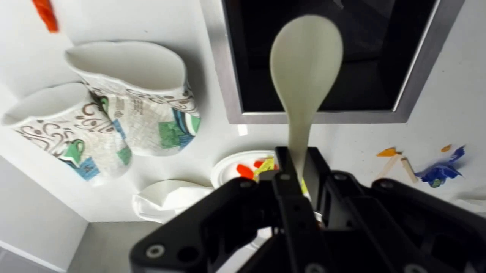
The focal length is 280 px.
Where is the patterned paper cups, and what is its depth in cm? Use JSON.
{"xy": [147, 109], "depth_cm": 27.4}
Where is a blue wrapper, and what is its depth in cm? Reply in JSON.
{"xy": [440, 171], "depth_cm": 33.7}
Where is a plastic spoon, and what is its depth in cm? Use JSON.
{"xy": [306, 57], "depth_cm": 15.5}
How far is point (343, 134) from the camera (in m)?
0.312
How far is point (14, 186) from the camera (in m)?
0.447
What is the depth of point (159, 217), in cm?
46.0
